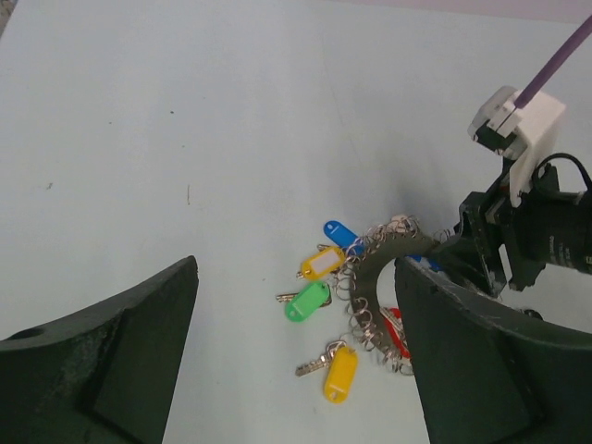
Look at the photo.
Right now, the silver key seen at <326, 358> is 20.7 cm from the gripper tips.
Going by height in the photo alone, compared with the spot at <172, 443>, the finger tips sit higher.
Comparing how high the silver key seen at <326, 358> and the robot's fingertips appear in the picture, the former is lower.
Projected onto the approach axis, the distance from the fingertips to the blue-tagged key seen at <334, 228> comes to 16.4 cm.
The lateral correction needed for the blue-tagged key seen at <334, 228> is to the right.
